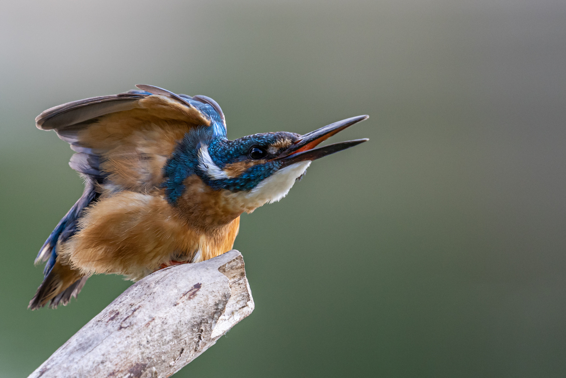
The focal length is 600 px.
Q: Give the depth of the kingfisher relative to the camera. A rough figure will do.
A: Around 26 cm
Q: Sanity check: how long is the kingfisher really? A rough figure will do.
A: Around 15 cm
